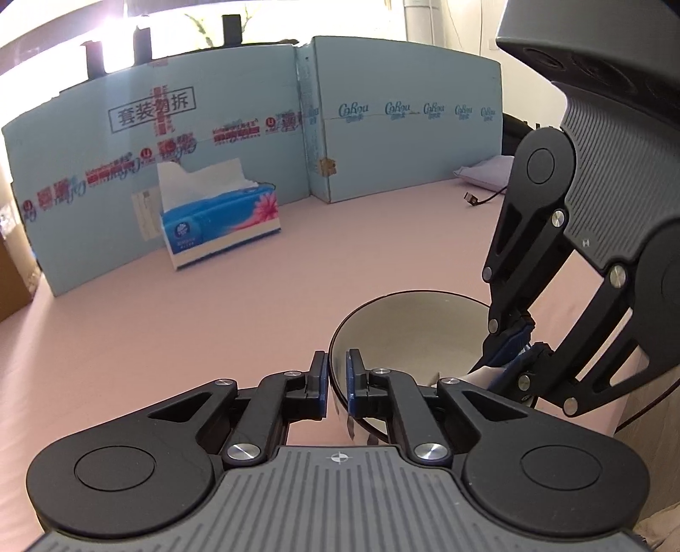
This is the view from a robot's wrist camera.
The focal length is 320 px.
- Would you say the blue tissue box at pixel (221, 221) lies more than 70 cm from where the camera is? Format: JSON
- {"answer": false}
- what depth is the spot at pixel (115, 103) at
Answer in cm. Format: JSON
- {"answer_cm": 29.3}
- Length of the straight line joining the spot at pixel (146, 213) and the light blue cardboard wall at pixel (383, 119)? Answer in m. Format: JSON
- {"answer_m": 0.396}
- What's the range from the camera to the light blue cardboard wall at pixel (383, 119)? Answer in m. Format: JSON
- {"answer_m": 0.470}
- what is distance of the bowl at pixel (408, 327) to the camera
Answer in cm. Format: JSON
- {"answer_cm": 19.1}
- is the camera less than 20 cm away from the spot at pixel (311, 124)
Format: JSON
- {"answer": false}
